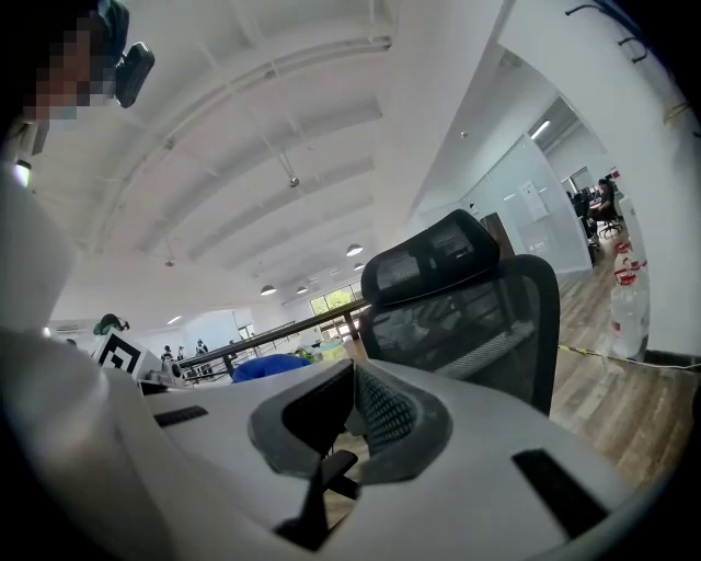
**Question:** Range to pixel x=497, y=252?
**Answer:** about 249 millimetres

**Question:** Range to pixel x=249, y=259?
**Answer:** about 4787 millimetres

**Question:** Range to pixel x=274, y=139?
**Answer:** about 1944 millimetres

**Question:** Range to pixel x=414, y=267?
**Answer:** about 411 millimetres

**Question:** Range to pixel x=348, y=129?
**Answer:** about 2268 millimetres

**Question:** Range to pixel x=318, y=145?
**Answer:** about 2390 millimetres

